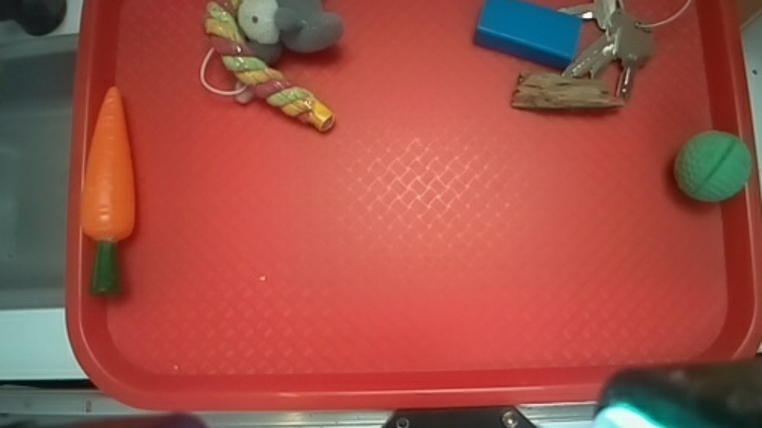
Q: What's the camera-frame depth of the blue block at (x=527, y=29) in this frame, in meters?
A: 0.302 meters
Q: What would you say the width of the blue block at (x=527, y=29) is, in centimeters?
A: 3.5 centimeters
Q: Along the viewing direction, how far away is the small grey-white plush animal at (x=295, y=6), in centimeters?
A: 28.9 centimeters
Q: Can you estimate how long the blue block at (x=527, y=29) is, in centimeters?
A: 6.4 centimeters
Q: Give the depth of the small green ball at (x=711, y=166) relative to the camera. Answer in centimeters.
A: 28.7 centimeters
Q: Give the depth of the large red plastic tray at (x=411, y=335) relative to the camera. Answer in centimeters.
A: 29.5 centimeters
